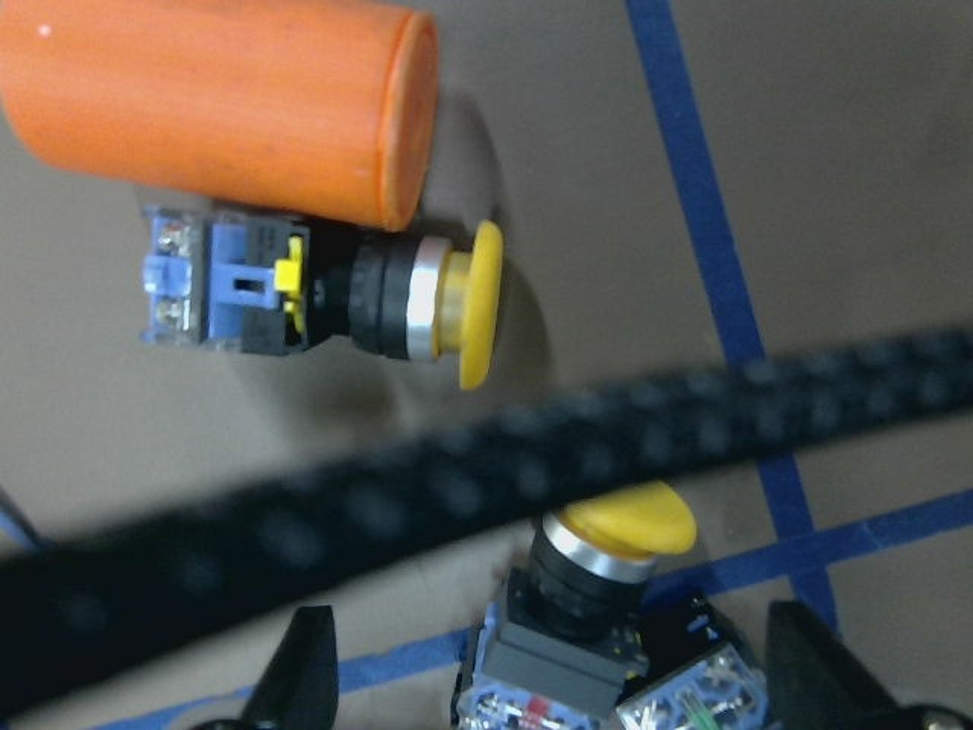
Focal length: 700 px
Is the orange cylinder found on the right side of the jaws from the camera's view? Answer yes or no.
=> no
